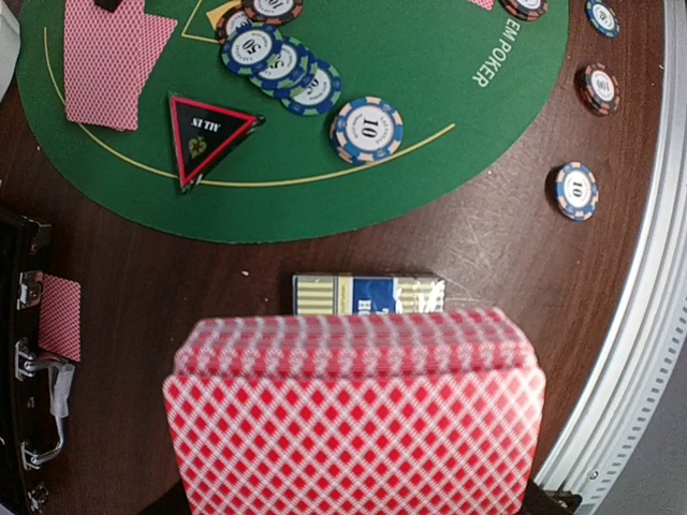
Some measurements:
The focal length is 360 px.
1. Would the left-right distance between the deck and the triangle start shrinking if the deck rolled toward the left of the picture?
yes
2. Which way would a fan aimed from the triangle at the deck push the air, right or left as seen by the camera?
right
3. Would `dist(the chips at <367, 129>) < dist(the deck)` evaluate to true, with dist measured from the camera?
no
4. Adding atmospheric haze in post, where far objects fade toward gray, which of the deck or the triangle would keep more of its original color?
the deck
